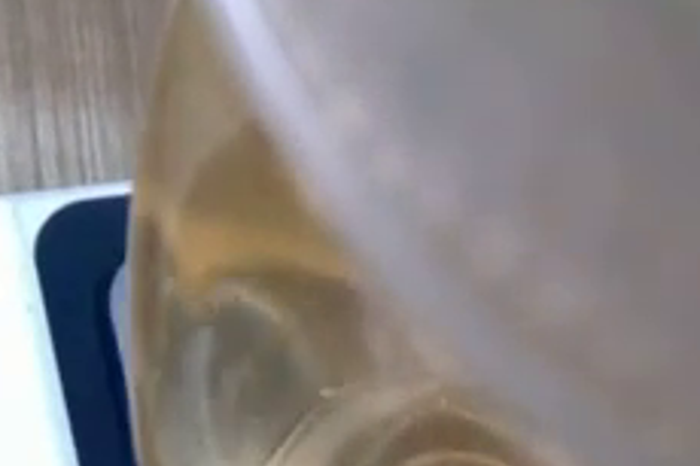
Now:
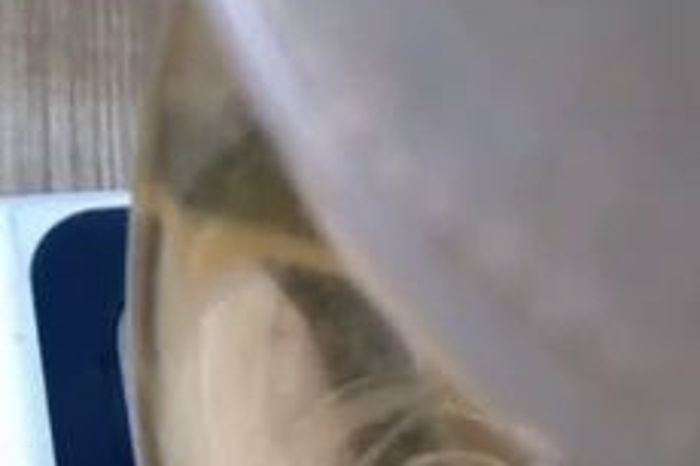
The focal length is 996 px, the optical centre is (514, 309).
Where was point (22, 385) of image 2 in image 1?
[35, 347]
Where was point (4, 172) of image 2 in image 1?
[0, 174]
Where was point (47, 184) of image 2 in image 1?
[38, 182]
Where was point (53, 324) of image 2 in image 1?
[56, 296]
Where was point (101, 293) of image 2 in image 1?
[94, 270]
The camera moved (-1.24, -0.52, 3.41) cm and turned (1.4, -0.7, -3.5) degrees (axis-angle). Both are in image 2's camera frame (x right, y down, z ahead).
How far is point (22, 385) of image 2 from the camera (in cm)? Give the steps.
In image 1: (35, 347)
Lens distortion: small
Without the rotation = (35, 347) rotated by (-1.4, 0.7, 3.5) degrees = (47, 342)
Shift in y = 342 − 385 = -43 px
Pixels from centre = 342 − 309 = 33 px
Depth = (focal length × move down − pixels from centre × move ahead) / shift = (996 × (-0.52) − 33 × 3.41) / (-43) = (-517.92 − 112.53) / (-43) = -630.45 / (-43) = 14.7 cm
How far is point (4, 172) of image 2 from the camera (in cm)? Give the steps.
In image 1: (0, 174)
Lens distortion: small
Without the rotation = (0, 174) rotated by (-1.4, 0.7, 3.5) degrees = (25, 169)
Shift in x = 25 − 4 = 21 px
Pixels from centre = 25 − 514 = -489 px
Depth = (focal length × move right − pixels from centre × move ahead) / shift = (996 × (-1.24) − (-489) × 3.41) / 21 = (-1235.04 − (-1667.49)) / 21 = 432.45 / 21 = 20.6 cm
